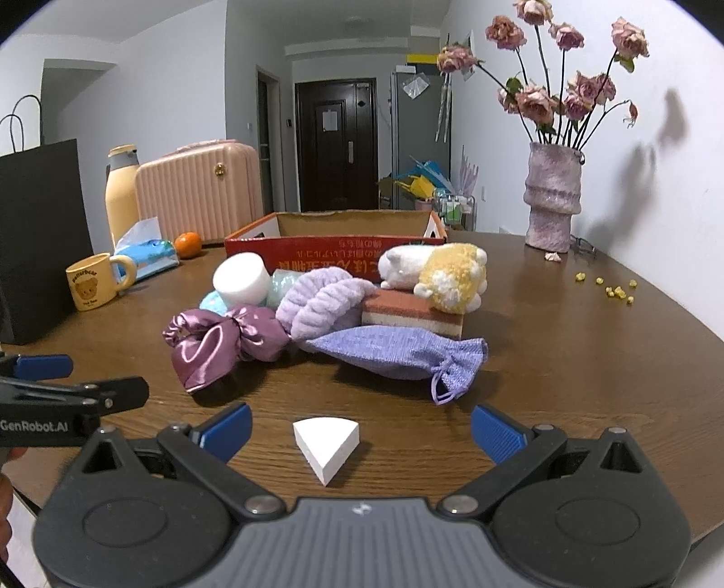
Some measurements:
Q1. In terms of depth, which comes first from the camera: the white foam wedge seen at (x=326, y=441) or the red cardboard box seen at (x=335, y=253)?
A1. white foam wedge

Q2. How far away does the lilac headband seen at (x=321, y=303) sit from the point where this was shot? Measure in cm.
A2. 30

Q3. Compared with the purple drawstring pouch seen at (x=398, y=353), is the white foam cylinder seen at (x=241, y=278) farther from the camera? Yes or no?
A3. Yes

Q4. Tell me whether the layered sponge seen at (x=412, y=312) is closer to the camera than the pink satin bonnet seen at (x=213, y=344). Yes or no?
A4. No

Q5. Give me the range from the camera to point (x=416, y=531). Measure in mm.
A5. 49

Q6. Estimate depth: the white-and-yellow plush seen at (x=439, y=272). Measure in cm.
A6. 29

